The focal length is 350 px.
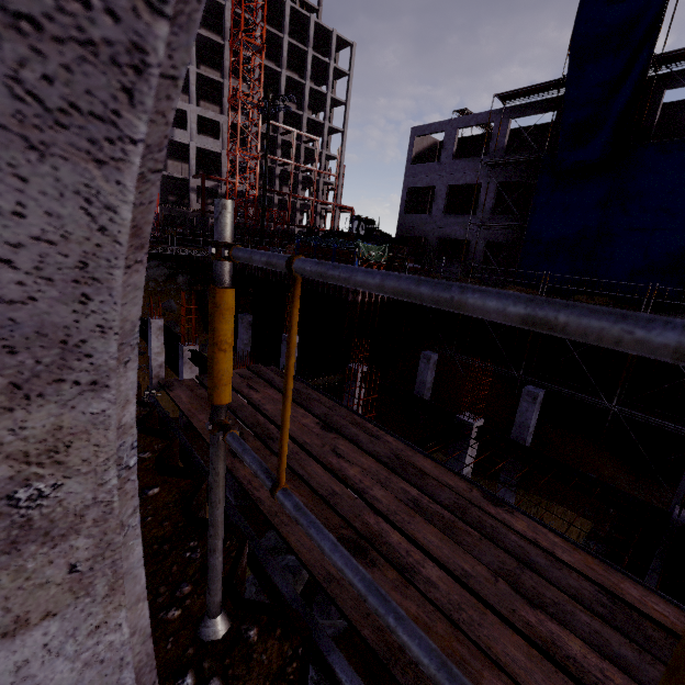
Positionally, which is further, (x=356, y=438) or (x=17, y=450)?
(x=356, y=438)

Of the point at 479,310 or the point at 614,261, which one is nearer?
the point at 479,310

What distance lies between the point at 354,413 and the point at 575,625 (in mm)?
2115

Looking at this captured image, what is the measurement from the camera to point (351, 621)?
1445 mm

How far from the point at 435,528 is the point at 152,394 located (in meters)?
2.66

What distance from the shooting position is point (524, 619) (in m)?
1.54

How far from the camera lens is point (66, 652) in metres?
0.58

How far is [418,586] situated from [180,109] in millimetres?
52698

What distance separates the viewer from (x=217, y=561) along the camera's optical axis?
116 centimetres

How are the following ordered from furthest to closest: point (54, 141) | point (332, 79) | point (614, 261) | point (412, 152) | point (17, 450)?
point (332, 79) → point (412, 152) → point (614, 261) → point (17, 450) → point (54, 141)

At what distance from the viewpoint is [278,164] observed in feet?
165

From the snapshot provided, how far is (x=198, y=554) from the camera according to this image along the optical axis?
1534 millimetres

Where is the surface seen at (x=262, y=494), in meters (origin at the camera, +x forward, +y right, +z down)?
(2.09, -0.47, 0.90)

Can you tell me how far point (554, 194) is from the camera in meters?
20.6

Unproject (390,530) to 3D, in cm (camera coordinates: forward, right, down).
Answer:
(194, 26, 103)

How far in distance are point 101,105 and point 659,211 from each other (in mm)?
24050

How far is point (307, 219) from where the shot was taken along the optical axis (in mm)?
65350

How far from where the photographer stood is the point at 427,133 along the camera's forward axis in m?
28.4

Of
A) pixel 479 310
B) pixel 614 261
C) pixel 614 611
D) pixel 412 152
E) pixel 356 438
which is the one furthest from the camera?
pixel 412 152

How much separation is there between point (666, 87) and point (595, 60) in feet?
12.3

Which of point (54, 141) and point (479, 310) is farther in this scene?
point (479, 310)

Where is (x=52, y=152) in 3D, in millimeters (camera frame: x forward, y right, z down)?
(280, -234, -153)

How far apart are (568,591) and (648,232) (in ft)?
73.6
